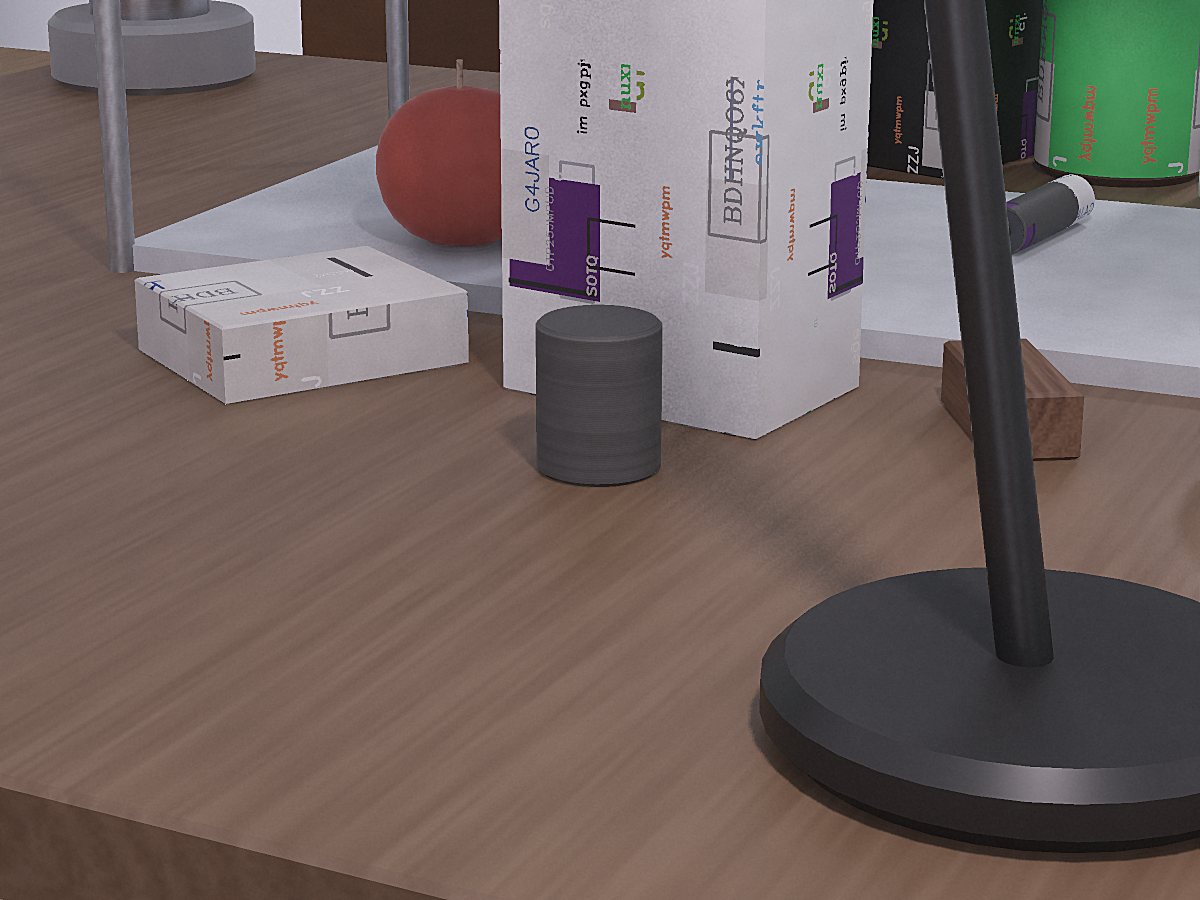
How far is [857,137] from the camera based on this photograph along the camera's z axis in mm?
728

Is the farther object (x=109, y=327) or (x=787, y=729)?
(x=109, y=327)

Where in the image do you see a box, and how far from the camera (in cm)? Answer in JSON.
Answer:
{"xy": [301, 323], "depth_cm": 74.6}

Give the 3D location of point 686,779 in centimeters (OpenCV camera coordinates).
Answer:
(1.8, 6.8, 50.1)

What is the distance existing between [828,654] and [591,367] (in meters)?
0.165

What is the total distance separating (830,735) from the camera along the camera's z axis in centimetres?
48.6

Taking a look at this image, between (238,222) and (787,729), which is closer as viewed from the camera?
(787,729)

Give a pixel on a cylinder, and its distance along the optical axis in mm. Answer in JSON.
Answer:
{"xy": [598, 395], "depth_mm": 662}

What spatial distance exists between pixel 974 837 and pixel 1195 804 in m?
0.043

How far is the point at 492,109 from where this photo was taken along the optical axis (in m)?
0.867

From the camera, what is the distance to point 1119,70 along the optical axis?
1016 mm

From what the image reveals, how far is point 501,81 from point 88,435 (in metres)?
0.161

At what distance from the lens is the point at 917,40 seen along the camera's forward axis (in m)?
1.041

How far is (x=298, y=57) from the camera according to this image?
134.5 centimetres

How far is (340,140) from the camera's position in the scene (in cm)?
112.6

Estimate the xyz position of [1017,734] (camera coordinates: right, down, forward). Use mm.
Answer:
(82, 56, 480)

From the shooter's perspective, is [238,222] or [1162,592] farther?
[238,222]

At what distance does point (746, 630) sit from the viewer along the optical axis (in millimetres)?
575

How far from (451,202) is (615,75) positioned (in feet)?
0.560
